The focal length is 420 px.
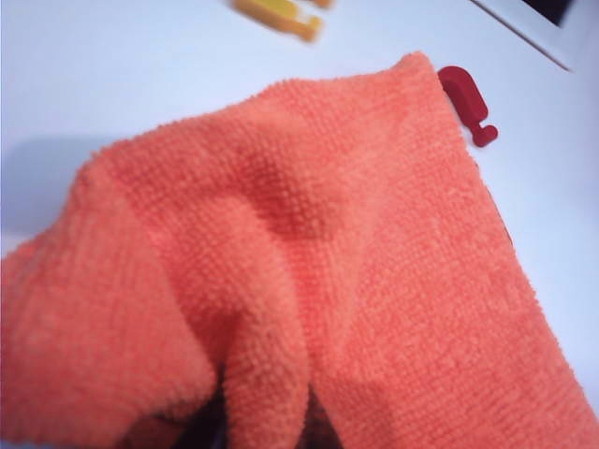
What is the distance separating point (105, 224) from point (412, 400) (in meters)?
0.087

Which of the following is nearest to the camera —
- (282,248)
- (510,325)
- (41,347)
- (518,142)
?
(41,347)

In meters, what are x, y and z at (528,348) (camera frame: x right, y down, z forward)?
(0.064, 0.036, 0.122)

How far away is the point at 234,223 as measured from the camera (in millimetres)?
99

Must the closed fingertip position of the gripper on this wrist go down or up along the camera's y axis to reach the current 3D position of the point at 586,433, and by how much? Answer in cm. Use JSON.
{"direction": "down", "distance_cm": 1.9}

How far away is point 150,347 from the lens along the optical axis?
0.296 feet

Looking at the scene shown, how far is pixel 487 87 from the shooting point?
14.5 cm

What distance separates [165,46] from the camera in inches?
4.60

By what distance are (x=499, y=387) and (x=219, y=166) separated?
0.095m

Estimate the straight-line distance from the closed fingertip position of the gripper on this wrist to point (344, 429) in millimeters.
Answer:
27

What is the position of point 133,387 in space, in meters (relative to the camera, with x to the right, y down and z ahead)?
(-0.035, 0.033, 0.087)

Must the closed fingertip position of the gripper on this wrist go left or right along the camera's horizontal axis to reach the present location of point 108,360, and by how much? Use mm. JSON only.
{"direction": "left", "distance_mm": 30}

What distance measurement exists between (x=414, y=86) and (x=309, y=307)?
6.9cm

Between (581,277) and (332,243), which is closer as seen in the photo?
(332,243)

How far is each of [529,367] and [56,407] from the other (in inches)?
4.59

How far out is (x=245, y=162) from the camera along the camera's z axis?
101 millimetres

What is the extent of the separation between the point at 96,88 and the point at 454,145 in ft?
0.333

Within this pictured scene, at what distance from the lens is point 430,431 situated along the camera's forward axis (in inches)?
4.33

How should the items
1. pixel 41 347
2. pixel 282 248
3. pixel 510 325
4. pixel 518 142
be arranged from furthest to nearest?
pixel 518 142 → pixel 510 325 → pixel 282 248 → pixel 41 347

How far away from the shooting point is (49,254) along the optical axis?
0.087m

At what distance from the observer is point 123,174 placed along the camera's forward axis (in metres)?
0.095

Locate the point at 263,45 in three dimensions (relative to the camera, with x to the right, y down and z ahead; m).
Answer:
(-0.012, -0.052, 0.125)

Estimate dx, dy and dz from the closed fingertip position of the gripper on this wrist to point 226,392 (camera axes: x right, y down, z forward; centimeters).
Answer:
(-0.7, -0.2, -0.7)

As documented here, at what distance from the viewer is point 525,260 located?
5.37 inches

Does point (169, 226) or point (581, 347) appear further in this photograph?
point (581, 347)

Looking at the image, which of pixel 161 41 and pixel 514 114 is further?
pixel 514 114

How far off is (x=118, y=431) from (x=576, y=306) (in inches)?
5.38
